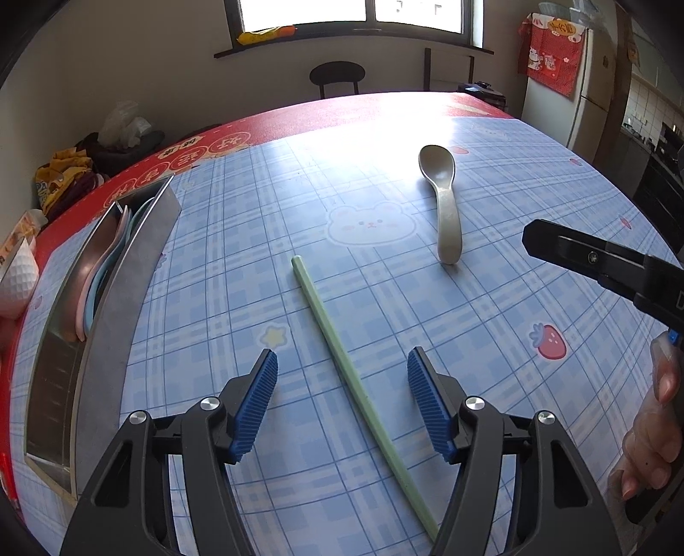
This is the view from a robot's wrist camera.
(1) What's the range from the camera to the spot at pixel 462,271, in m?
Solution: 0.158 m
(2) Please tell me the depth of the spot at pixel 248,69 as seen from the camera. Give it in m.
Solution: 0.799 m
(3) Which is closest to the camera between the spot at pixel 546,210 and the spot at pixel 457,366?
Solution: The spot at pixel 457,366
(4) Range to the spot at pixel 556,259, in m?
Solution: 0.091 m
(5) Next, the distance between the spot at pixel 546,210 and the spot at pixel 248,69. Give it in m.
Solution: 1.209 m
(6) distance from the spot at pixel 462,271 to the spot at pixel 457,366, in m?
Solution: 0.065 m
